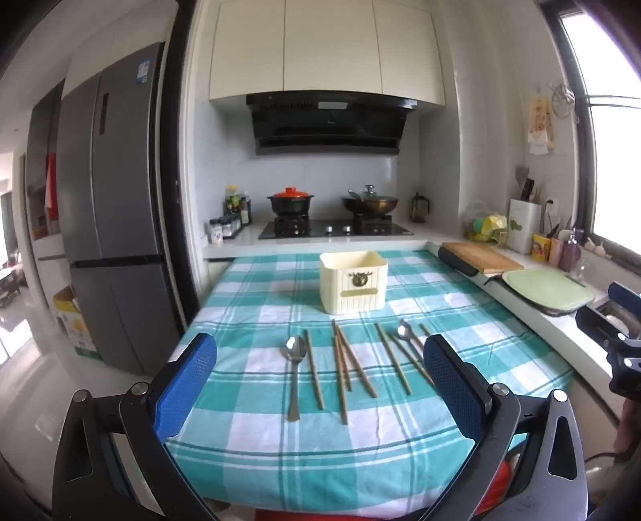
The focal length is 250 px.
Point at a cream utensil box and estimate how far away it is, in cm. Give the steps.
Location: (355, 277)
Edges: (319, 284), (386, 280)
Size in pixels = sqrt((386 - 319)^2 + (284 - 280)^2) = 67 px
Real size: about 17.2 cm
Distance = focal length * real size / size in pixels = 250 * 17.2 / 67 = 64.2 cm
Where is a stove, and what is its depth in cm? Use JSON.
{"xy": [295, 227], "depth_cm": 125.1}
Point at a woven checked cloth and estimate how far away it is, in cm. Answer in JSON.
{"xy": [386, 465], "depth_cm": 23.8}
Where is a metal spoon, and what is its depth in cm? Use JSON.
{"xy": [295, 350], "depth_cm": 47.2}
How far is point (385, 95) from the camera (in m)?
1.023
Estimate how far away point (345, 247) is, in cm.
105.6
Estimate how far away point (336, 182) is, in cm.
152.8
